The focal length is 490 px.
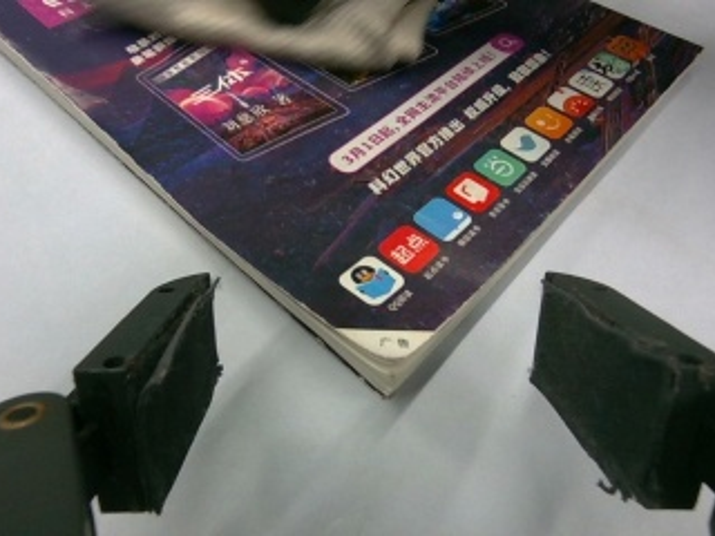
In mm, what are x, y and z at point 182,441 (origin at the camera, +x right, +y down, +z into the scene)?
(-28, 28, 77)

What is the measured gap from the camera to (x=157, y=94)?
0.520ft

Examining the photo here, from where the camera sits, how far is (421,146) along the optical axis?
5.96 inches

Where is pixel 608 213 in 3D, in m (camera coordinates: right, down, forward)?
(0.078, -0.017, 0.152)

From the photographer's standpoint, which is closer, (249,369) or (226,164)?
(249,369)

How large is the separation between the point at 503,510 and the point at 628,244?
0.09 metres

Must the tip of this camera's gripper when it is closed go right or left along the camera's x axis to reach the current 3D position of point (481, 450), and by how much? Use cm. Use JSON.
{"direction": "right", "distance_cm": 2.3}

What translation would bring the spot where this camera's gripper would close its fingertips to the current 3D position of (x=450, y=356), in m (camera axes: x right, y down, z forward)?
(0.018, 0.015, 0.008)

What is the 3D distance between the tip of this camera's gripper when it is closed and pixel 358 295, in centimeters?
0.6

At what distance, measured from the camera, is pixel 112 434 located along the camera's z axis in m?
0.06

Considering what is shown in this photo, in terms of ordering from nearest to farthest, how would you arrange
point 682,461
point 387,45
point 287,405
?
point 682,461
point 287,405
point 387,45

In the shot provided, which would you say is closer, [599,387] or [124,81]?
[599,387]

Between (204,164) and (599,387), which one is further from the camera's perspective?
(204,164)

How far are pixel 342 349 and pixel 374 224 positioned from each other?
0.123 feet

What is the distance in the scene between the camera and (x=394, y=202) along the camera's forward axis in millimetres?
137

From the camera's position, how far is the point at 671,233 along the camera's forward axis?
14.9 centimetres

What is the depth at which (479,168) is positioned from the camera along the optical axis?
147mm

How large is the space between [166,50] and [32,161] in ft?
0.20

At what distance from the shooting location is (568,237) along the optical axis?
14.6 centimetres

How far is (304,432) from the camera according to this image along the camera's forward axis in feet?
0.36

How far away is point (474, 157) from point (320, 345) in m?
0.07

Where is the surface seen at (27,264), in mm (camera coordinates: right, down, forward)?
(-91, -1, 130)

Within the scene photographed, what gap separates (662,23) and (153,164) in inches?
8.80

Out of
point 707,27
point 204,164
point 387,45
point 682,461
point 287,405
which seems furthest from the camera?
point 707,27

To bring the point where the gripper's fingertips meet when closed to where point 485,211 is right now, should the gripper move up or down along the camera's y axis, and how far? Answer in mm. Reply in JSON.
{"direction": "up", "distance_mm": 23}

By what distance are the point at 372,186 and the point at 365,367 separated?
56 mm

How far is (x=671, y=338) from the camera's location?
0.227 ft
